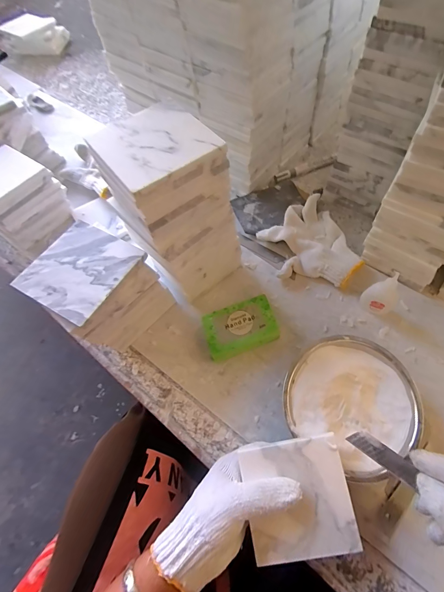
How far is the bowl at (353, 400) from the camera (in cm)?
36.1
